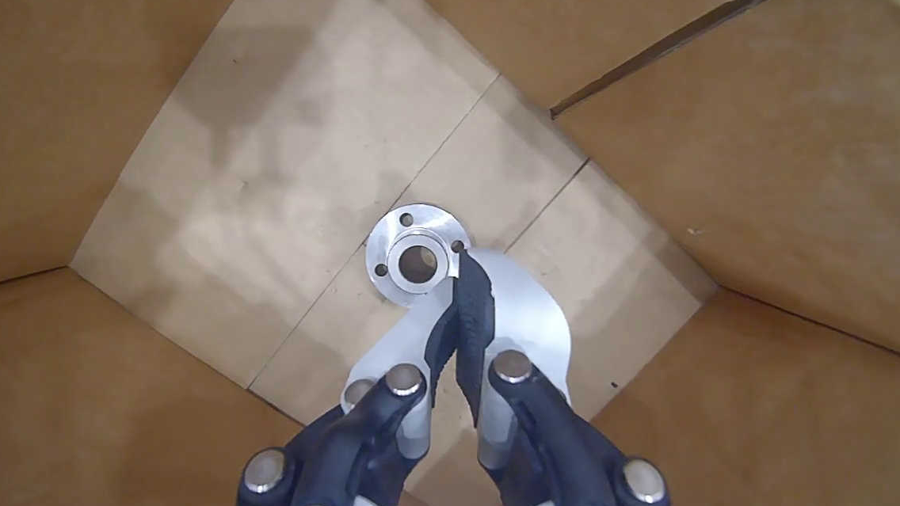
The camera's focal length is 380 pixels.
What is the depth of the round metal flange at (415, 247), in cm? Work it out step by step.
True span: about 5.3 cm
Edge pixels: (370, 277), (457, 221)
Span in pixels = sqrt((457 - 370)^2 + (277 - 221)^2) = 103 px
Distance from the camera = focal length * true span / span in pixels = 380 * 5.3 / 103 = 19.6 cm
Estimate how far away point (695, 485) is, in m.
0.155
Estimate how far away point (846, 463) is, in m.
0.117
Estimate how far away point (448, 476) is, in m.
0.239
